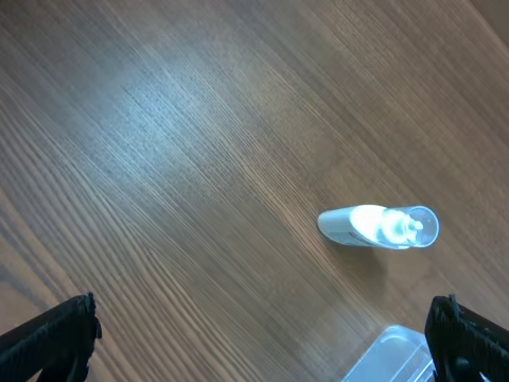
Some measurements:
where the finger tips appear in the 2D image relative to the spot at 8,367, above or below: above
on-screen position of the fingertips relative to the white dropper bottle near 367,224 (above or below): below
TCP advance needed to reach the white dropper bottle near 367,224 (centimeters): 17
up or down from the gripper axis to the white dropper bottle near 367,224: down
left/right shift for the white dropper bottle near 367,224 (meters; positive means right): +0.08
